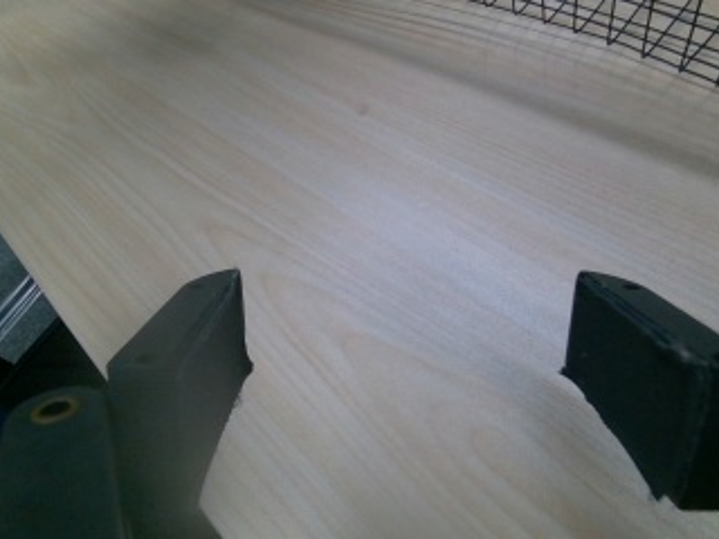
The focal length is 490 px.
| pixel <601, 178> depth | 15.8cm. |
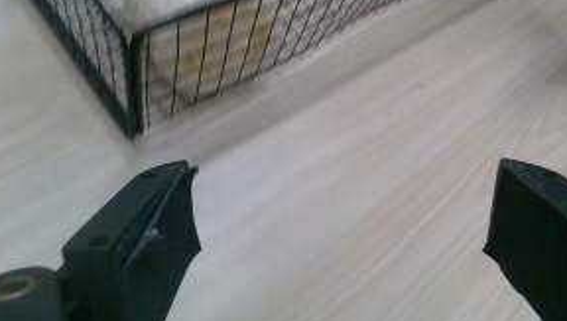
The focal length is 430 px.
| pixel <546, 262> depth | 7.7cm. |
